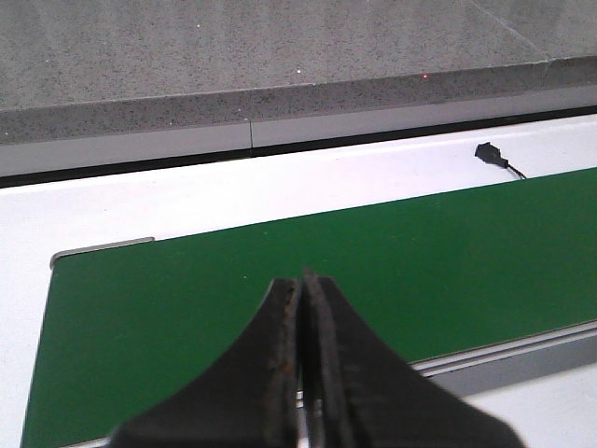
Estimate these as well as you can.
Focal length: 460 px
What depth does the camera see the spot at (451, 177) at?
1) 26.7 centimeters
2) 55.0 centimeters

2

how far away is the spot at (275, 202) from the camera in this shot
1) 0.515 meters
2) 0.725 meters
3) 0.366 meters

1

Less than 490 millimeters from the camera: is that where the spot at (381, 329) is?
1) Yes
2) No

1

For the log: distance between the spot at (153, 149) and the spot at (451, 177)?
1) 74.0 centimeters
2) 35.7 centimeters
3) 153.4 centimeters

2

